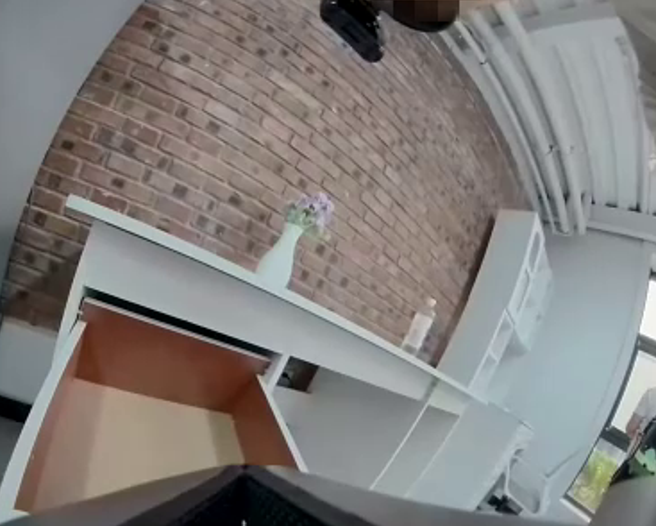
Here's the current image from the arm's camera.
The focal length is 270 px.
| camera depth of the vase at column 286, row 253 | 31.5 inches |
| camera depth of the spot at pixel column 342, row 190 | 44.2 inches |
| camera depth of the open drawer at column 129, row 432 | 9.3 inches |
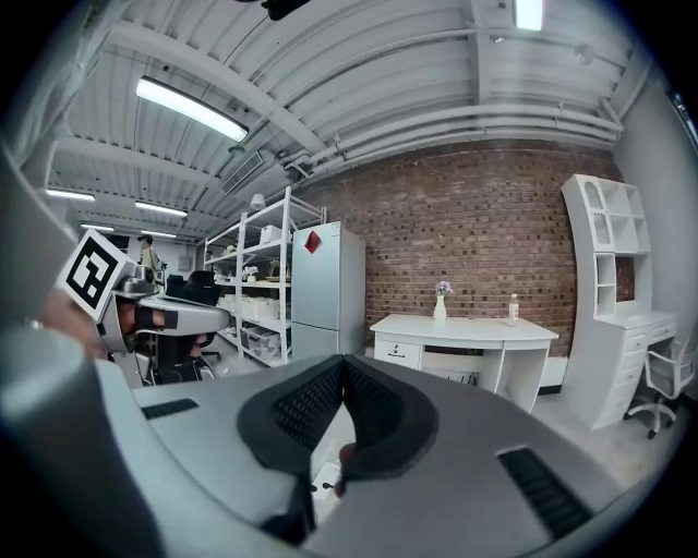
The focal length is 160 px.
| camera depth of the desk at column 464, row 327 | 38.7 inches |
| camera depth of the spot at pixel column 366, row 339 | 66.9 inches |
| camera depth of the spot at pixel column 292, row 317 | 55.8 inches |
